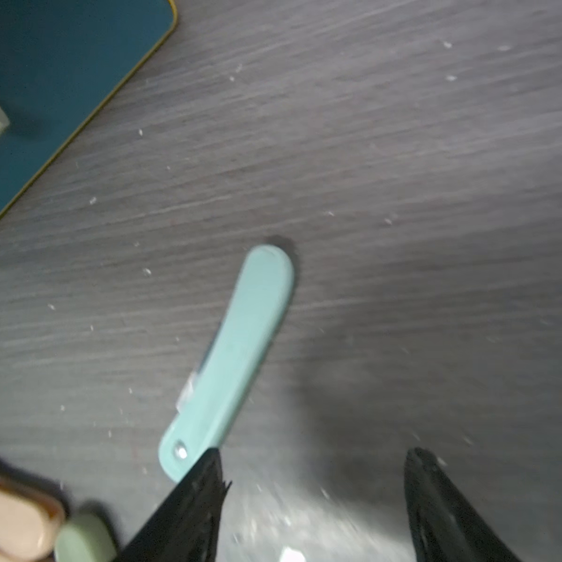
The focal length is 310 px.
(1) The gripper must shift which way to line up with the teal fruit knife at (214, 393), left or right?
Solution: left
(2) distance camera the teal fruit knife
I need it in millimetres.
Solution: 128
